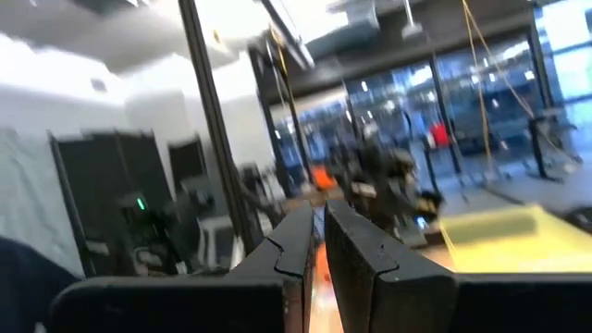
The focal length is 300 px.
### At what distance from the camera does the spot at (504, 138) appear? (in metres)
Maybe 4.04m.

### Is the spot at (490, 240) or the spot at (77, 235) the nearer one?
It's the spot at (490, 240).

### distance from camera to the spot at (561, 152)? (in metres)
The depth is 3.93m.

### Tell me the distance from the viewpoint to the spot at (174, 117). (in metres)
3.99m or so.

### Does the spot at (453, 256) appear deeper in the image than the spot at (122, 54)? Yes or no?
no

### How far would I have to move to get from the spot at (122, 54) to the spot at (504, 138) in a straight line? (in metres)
Around 5.02m.

